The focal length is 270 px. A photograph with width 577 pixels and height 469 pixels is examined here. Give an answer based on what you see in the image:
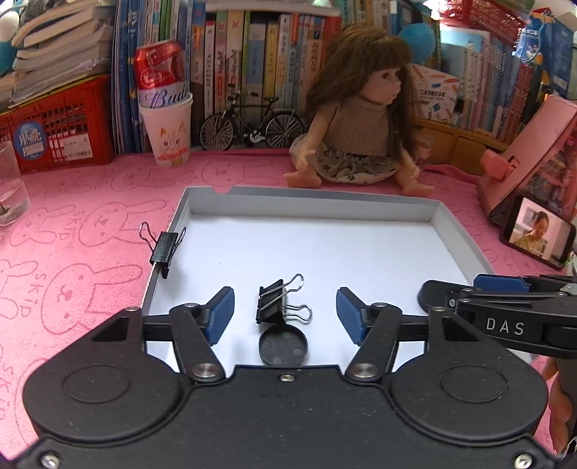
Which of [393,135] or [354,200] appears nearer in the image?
[354,200]

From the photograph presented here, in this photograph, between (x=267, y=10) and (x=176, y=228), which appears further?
(x=267, y=10)

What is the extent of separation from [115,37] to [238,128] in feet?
0.875

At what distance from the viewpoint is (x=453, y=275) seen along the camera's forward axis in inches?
9.88

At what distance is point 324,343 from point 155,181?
11.72 inches

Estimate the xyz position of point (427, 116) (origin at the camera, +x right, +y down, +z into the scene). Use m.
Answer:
(0.261, -0.208, 0.423)

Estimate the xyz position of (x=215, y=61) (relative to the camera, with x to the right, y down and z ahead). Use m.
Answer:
(-0.115, -0.267, 0.363)

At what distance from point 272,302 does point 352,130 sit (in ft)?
0.891

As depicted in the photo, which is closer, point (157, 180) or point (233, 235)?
point (233, 235)

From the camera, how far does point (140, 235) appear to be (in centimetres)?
25.0

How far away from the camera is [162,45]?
0.255 m

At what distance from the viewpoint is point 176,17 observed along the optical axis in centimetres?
29.0

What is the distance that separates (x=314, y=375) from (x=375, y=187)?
35.1 cm

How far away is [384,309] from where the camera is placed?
0.325ft

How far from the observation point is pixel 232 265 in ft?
0.766

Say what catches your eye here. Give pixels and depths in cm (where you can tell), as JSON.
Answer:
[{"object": "red crate", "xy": [54, 137]}, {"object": "glass", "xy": [9, 188]}, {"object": "black binder clip", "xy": [276, 301], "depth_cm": 18.8}, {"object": "toy bicycle", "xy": [252, 126], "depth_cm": 41.9}, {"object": "red can", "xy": [161, 68], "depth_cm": 26.8}, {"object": "doll", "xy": [361, 134], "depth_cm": 35.4}]

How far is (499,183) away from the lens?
338 millimetres

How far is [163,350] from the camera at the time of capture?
6.09 inches
